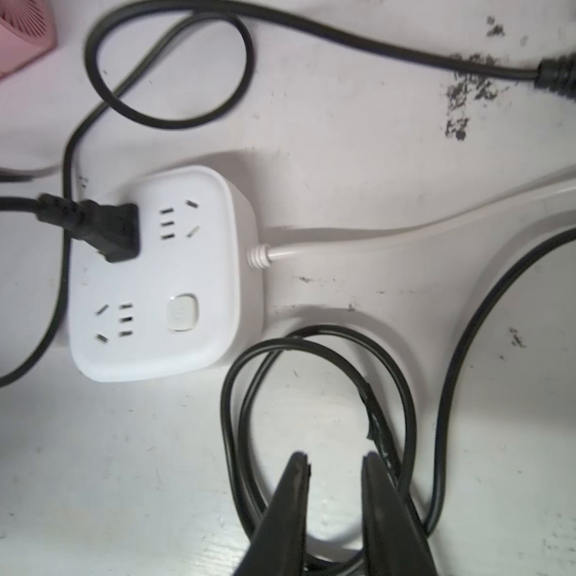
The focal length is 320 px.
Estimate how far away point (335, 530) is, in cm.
15.2
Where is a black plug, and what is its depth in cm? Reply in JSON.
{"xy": [106, 226], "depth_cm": 14.9}
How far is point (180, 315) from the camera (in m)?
0.15
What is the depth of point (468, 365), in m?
0.15
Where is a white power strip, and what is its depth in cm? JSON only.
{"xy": [167, 313], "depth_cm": 15.4}
